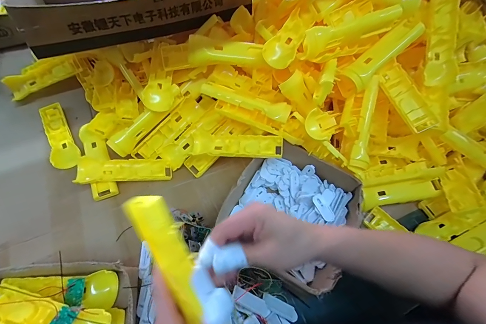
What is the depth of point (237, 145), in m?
0.426
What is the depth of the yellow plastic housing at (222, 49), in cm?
42.3
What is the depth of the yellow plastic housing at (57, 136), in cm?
49.7
